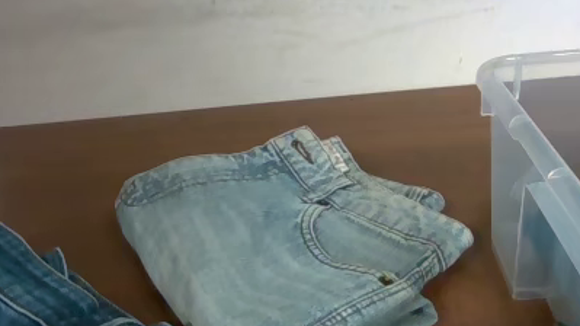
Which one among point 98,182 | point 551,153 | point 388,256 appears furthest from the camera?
point 98,182

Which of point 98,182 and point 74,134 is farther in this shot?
point 74,134

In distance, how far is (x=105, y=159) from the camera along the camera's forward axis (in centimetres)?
55.9

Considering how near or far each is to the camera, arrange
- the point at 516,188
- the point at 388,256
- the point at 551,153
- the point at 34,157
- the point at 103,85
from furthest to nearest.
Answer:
the point at 103,85 → the point at 34,157 → the point at 388,256 → the point at 516,188 → the point at 551,153

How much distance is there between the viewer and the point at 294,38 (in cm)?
59.0

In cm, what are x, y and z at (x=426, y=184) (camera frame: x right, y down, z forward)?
(12.6, 1.9, 42.6)

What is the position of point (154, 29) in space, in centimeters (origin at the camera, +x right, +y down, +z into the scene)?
(-16.5, -16.3, 60.0)

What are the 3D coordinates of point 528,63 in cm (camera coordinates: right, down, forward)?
(15.2, -6.3, 29.3)

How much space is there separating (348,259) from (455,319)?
80mm

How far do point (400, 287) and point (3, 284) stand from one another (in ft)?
0.798

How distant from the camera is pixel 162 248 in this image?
0.337 meters

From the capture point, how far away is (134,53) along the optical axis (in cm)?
61.8

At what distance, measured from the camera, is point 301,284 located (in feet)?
0.955

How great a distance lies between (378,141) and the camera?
1.654 ft

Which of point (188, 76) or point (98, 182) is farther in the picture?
point (188, 76)

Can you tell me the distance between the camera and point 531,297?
0.297 metres

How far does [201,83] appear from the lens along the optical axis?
630 mm

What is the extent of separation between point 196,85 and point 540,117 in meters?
0.438

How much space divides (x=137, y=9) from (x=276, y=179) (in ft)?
1.067

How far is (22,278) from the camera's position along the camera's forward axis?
1.005 feet

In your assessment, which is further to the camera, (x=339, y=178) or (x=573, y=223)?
(x=339, y=178)

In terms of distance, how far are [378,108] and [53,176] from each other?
0.381m

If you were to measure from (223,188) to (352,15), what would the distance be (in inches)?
11.94
